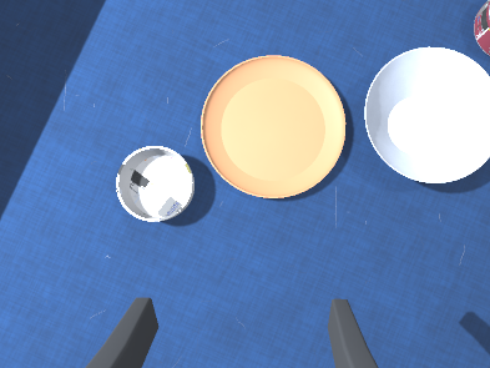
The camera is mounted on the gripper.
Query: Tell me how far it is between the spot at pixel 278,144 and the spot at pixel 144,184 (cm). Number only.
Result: 17.3
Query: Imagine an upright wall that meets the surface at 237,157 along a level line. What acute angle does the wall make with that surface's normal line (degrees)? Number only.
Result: 1
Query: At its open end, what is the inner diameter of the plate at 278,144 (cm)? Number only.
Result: 17.3
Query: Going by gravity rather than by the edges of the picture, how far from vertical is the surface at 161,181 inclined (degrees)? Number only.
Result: 90
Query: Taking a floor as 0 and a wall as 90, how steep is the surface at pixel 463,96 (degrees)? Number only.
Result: 42
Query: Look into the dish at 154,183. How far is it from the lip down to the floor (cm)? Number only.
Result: 2.0
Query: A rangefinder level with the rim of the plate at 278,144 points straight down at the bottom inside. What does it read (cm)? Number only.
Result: 1.1
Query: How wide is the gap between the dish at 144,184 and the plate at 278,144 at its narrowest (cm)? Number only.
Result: 2.5
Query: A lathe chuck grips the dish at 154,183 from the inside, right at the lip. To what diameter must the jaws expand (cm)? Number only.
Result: 8.2
